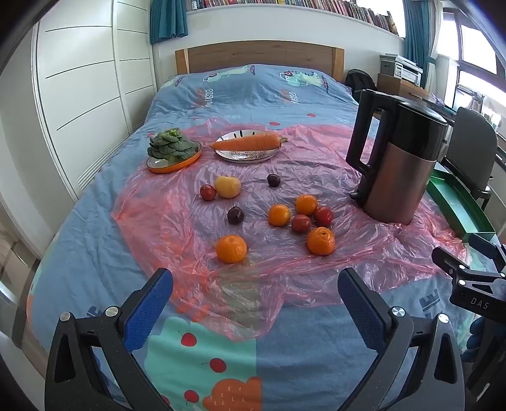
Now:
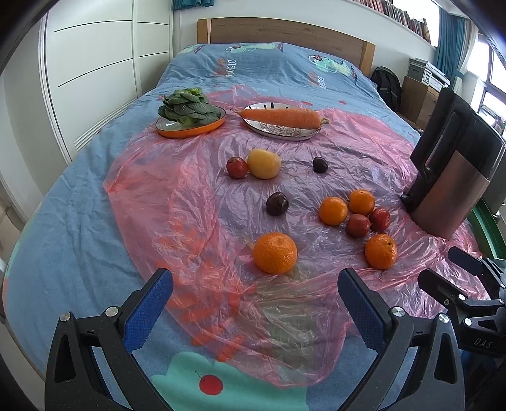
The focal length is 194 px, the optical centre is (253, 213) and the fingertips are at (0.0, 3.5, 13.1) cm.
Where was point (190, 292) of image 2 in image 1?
[175, 277]
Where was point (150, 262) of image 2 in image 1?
[150, 263]
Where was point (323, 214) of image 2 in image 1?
[270, 218]
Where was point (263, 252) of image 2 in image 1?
[220, 248]
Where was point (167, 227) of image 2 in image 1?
[159, 239]
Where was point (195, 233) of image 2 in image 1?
[178, 241]
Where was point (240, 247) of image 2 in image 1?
[208, 247]
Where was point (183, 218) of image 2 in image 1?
[170, 232]
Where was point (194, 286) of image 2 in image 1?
[177, 274]
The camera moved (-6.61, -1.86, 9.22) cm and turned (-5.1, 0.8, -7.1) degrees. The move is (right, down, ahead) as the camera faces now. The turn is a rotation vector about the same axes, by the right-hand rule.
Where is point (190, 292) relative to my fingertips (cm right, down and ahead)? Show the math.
Same point in image 1: (175, 277)
Lens distortion: large, but it mostly cancels out here
With the camera's turn undone = (175, 277) rotated by (5.1, -0.8, 7.1) degrees = (167, 249)
Disparity in y = 249 - 292 = -43 px
Pixels from centre = 249 - 213 = 36 px
Depth = (focal length * move down - pixels from centre * move ahead) / disparity = (194 * (-1.86) - 36 * 9.22) / (-43) = (-360.84 - 331.92) / (-43) = -692.76 / (-43) = 16.1 cm
Right of the camera ~ -5.7 cm
Down from the camera ~ 7.2 cm
Offset = (right, down, depth) - fingertips = (-5.7, 7.2, 16.1) - (0.0, 3.5, 13.1) = (-5.7, 3.7, 3.0) cm
Between the fingers? no
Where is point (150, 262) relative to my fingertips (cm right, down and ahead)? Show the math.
Same point in image 1: (150, 263)
Lens distortion: large, but it mostly cancels out here
With the camera's turn undone = (150, 263) rotated by (5.1, -0.8, 7.1) degrees = (144, 232)
Disparity in y = 232 - 262 = -30 px
Pixels from centre = 232 - 213 = 19 px
Depth = (focal length * move down - pixels from centre * move ahead) / disparity = (194 * (-1.86) - 19 * 9.22) / (-30) = (-360.84 - 175.18) / (-30) = -536.02 / (-30) = 17.9 cm
Right of the camera ~ -10.8 cm
Down from the camera ~ 5.1 cm
Offset = (right, down, depth) - fingertips = (-10.8, 5.1, 17.9) - (0.0, 3.5, 13.1) = (-10.8, 1.6, 4.8) cm
Between the fingers? no
